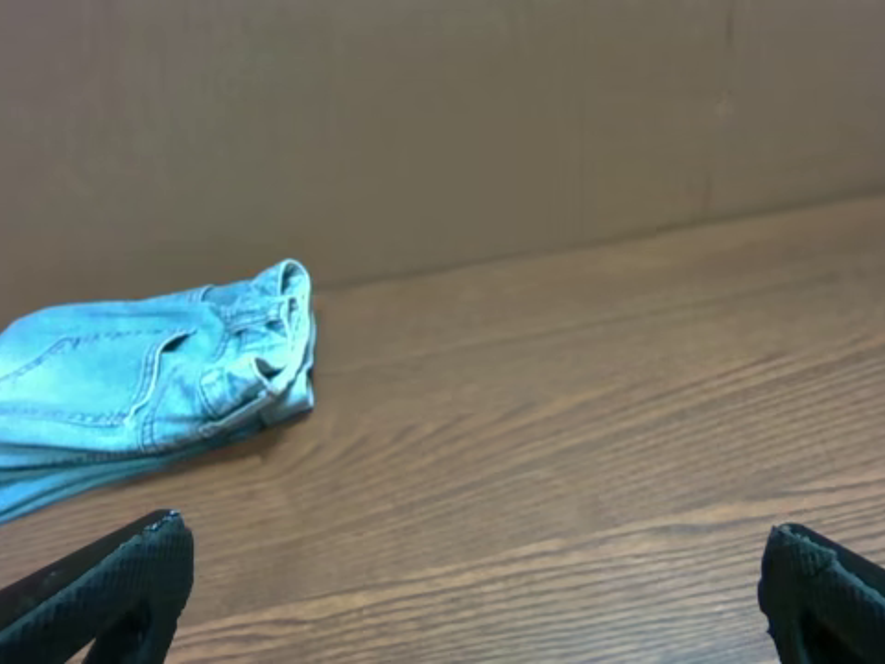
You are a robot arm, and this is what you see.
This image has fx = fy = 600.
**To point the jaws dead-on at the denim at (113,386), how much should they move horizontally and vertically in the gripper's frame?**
left by 26.0 centimetres; down by 14.6 centimetres

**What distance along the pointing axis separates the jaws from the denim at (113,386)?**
roughly 28.9 centimetres

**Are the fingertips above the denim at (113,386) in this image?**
no

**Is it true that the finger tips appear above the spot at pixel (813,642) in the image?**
yes

